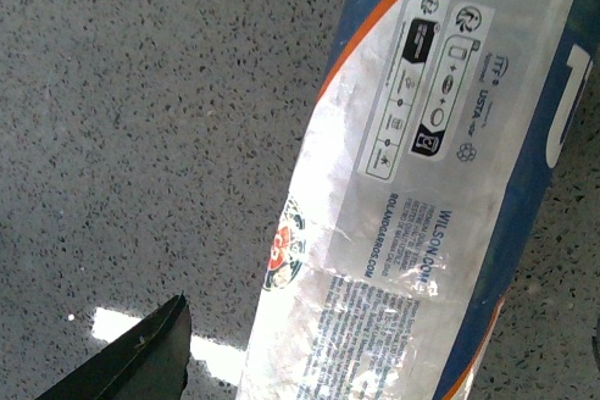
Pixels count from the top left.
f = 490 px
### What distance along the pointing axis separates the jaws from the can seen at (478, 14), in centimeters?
3.6 centimeters.

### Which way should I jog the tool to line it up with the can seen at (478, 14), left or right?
Right.

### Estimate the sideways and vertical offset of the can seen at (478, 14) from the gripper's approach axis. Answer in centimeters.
2.1 centimeters to the right, 5.3 centimeters up.

